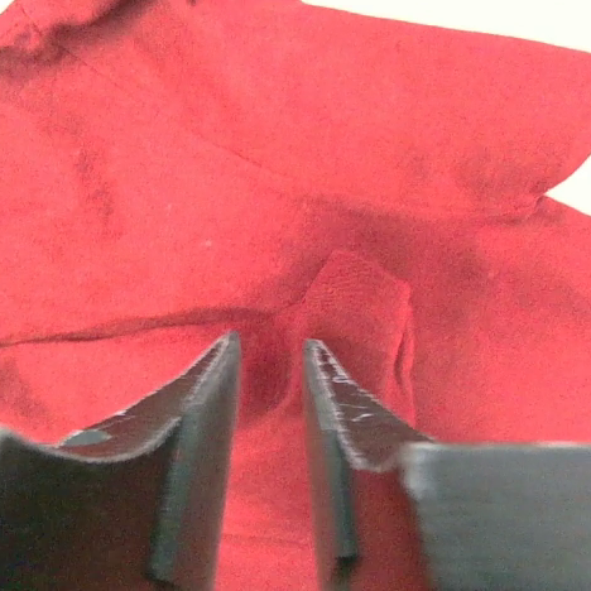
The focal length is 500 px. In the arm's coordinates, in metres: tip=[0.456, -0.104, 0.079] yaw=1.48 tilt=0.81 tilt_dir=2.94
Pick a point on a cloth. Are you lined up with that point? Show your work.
Cloth: at (147, 171)
Where the gripper would land, going straight down: (259, 320)
Gap right in the picture ≈ -0.047 m
Gap up in the picture ≈ 0.062 m
Picture right, in the arm's axes = (cos(yaw), sin(yaw)) = (cos(1.48), sin(1.48)) = (0.091, 0.996)
Picture up, in the arm's axes = (-sin(yaw), cos(yaw)) = (-0.996, 0.091)
Move = gap right × picture right + gap up × picture up = -0.047 × (0.091, 0.996) + 0.062 × (-0.996, 0.091) = (-0.066, -0.041) m
New position = tip + move = (0.456, -0.104) + (-0.066, -0.041) = (0.390, -0.145) m
Length of the move = √((-0.066)² + (-0.041)²) = 0.078 m
Lined up (within 0.02 m)? 0.078 ≥ 0.02, so no
